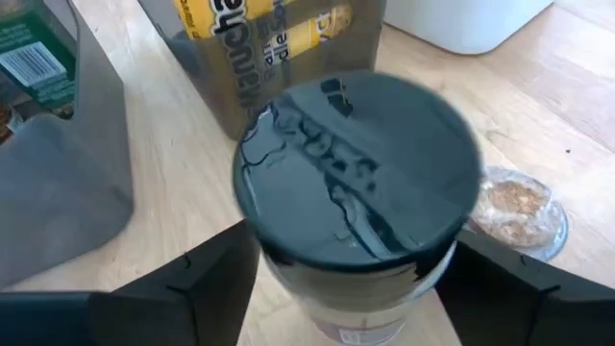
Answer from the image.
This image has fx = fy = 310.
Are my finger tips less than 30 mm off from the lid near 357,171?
no
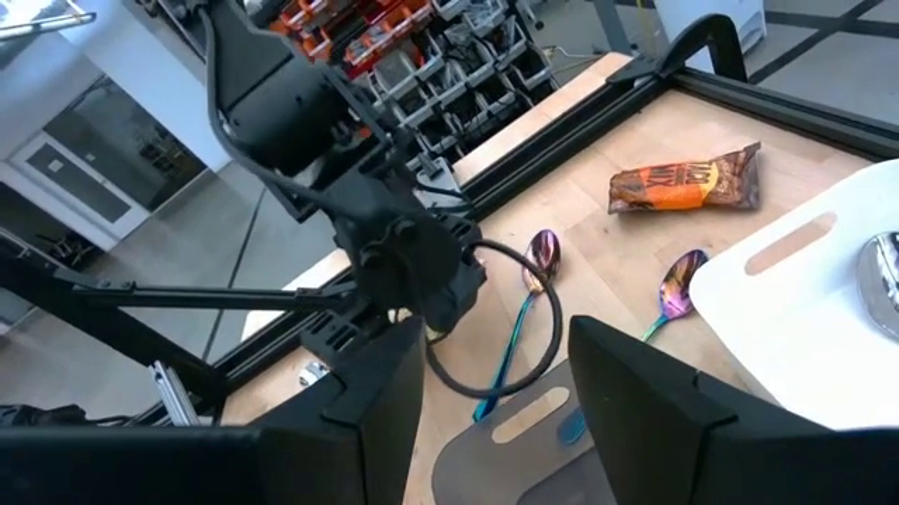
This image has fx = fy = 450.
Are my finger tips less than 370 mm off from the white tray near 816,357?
yes
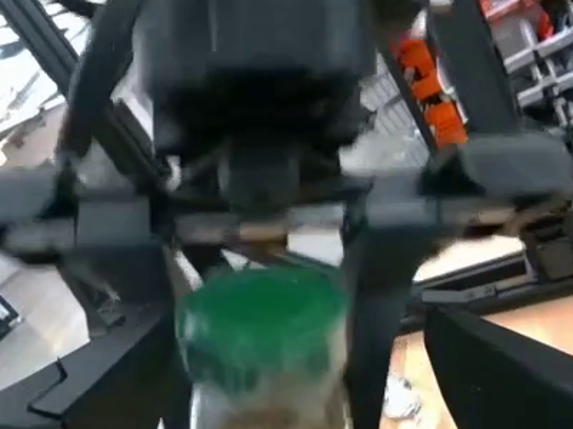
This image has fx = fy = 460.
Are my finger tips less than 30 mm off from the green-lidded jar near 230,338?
yes
